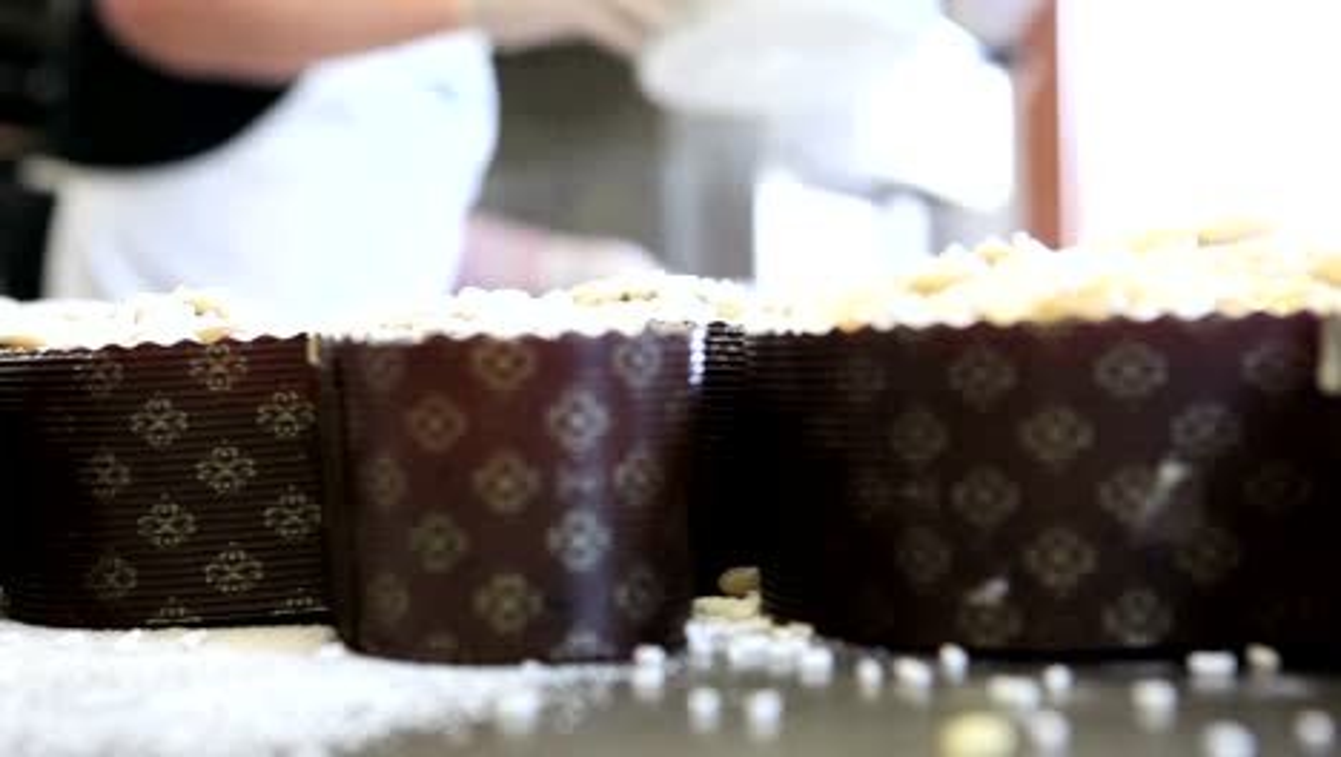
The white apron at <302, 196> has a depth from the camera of 2.1 m.
